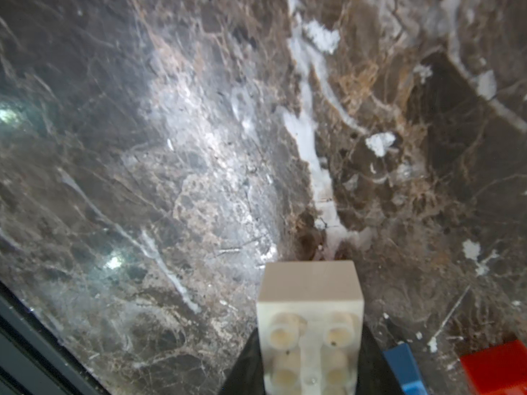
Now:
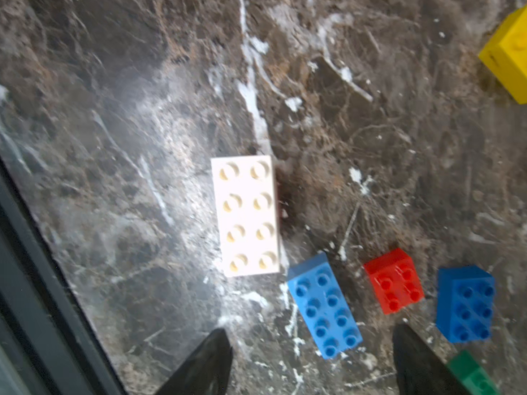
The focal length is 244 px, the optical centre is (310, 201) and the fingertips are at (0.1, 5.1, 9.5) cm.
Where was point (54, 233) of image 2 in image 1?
[52, 319]
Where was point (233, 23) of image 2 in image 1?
out of view
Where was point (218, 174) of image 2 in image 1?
[272, 333]
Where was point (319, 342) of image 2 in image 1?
out of view
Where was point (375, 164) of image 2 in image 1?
[508, 233]
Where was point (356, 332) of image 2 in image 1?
out of view
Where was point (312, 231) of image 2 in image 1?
[393, 320]
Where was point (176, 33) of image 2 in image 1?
[166, 24]
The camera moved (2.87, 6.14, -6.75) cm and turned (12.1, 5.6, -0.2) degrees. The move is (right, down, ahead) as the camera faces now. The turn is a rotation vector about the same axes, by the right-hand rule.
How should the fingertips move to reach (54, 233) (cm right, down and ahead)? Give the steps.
In image 1: (52, 319)
Lens distortion: small
Without the rotation = (52, 319) rotated by (-12.1, -5.6, 0.2) degrees = (-53, 413)
Disparity in y = 413 - 233 = 180 px
Pixels from centre = 413 - 201 = 212 px
Depth = (focal length * move down - pixels from centre * move ahead) / disparity = (244 * 6.14 - 212 * (-6.75)) / 180 = (1498.16 - (-1431)) / 180 = 2929.16 / 180 = 16.3 cm
Right of the camera ≈ -17.3 cm
Down from the camera ≈ 2.0 cm
From the fingertips = (right, down, depth) - fingertips = (-17.3, 2.0, 16.3) - (0.1, 5.1, 9.5) = (-17.4, -3.1, 6.8) cm
Between the fingers? no
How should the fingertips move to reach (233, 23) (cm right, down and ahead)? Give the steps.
In image 1: out of view, so can't triangulate
Depth by eye ≈ 15.3 cm
Right of the camera ≈ -4.9 cm
Down from the camera ≈ -10.5 cm
From the fingertips = (right, down, depth) - fingertips = (-4.9, -10.5, 15.3) - (0.1, 5.1, 9.5) = (-5.0, -15.6, 5.8) cm
Between the fingers? no
